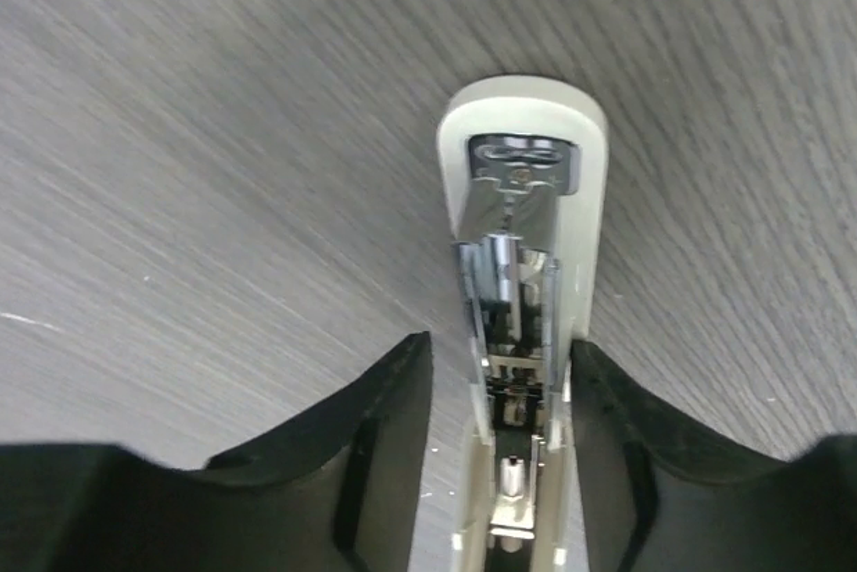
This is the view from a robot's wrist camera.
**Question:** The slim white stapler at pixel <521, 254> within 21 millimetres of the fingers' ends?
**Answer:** no

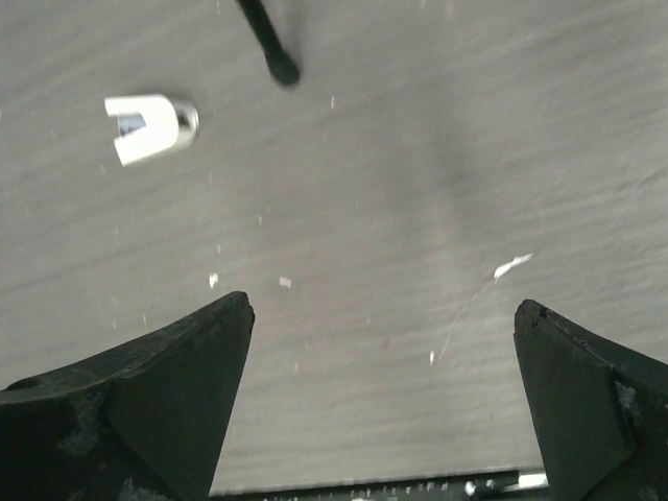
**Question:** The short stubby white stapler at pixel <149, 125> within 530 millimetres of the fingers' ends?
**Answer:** yes

